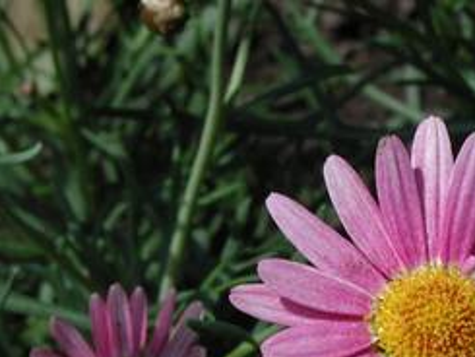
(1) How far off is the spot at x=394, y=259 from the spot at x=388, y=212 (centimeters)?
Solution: approx. 0.8 cm
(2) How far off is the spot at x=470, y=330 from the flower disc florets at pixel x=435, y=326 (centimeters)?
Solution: approx. 0.5 cm
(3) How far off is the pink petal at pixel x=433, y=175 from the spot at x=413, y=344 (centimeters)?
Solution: approx. 2.3 cm
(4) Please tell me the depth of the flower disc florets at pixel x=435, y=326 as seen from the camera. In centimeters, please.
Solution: approx. 26.7 cm
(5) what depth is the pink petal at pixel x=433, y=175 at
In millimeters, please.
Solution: approx. 258 mm
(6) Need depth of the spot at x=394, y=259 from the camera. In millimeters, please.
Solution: approx. 266 mm
